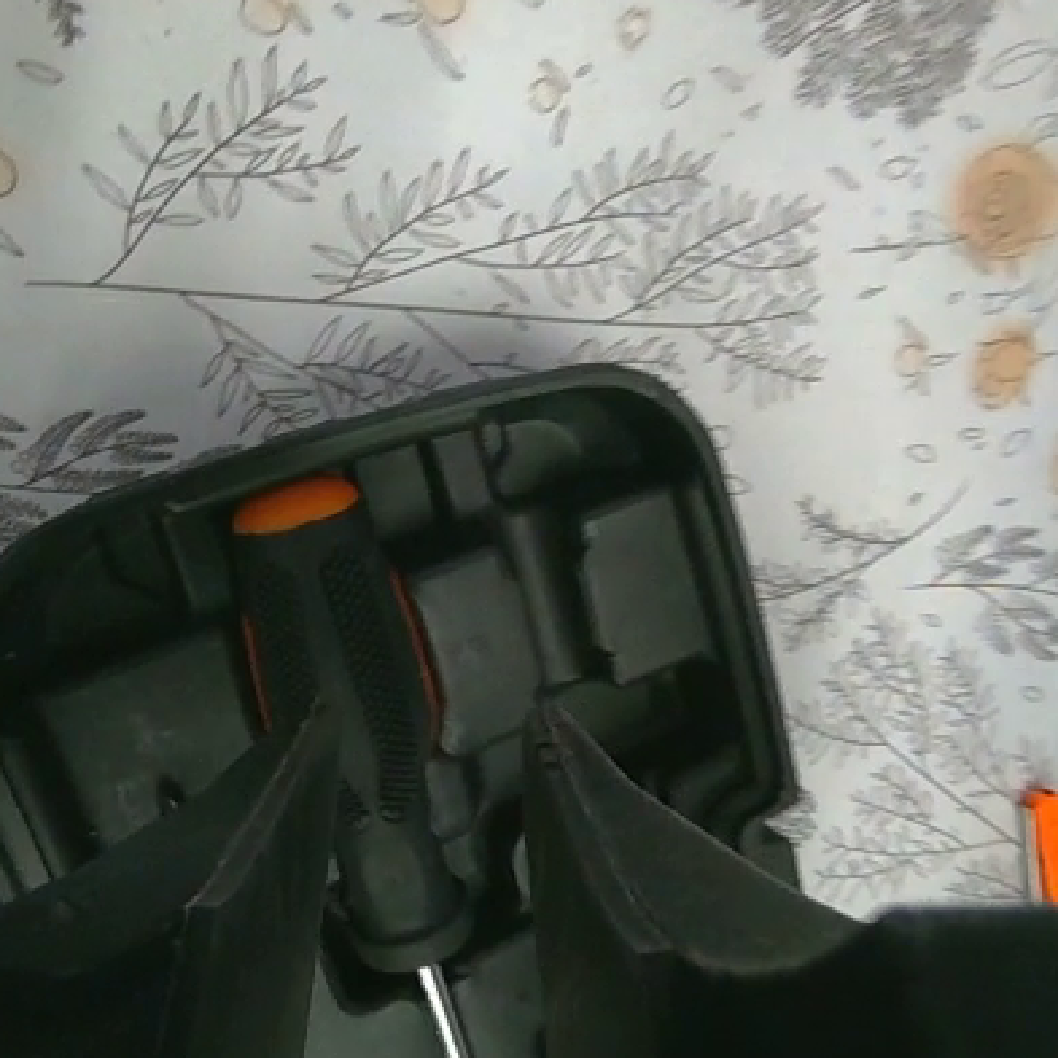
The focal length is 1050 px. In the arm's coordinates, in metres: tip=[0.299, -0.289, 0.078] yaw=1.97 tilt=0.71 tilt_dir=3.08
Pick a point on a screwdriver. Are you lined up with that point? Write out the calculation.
Screwdriver: pixel (327, 617)
Where the gripper would land, going straight down: (350, 650)
Offset right in the image ≈ -0.004 m
Offset up in the image ≈ 0.006 m
Image right, in the arm's axes = (cos(yaw), sin(yaw)) = (cos(1.97), sin(1.97)) = (-0.389, 0.921)
Image up, in the arm's axes = (-sin(yaw), cos(yaw)) = (-0.921, -0.389)
Move = offset right × image right + offset up × image up = -0.004 × (-0.389, 0.921) + 0.006 × (-0.921, -0.389) = (-0.004, -0.006) m
New position = tip + move = (0.299, -0.289) + (-0.004, -0.006) = (0.295, -0.295) m
Distance to move = √((-0.004)² + (-0.006)²) = 0.007 m
Lined up (within 0.02 m)? 0.007 < 0.02, so yes
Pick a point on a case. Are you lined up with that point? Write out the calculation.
Case: pixel (555, 523)
Where the gripper would land, going straight down: (350, 650)
Offset right in the image ≈ 0.046 m
Offset up in the image ≈ 0.017 m
Image right, in the arm's axes = (cos(yaw), sin(yaw)) = (cos(1.97), sin(1.97)) = (-0.389, 0.921)
Image up, in the arm's axes = (-sin(yaw), cos(yaw)) = (-0.921, -0.389)
Move = offset right × image right + offset up × image up = 0.046 × (-0.389, 0.921) + 0.017 × (-0.921, -0.389) = (-0.034, 0.036) m
New position = tip + move = (0.299, -0.289) + (-0.034, 0.036) = (0.265, -0.253) m
Distance to move = √((-0.034)² + 0.036²) = 0.050 m
Lined up (within 0.02 m)? 0.050 ≥ 0.02, so no
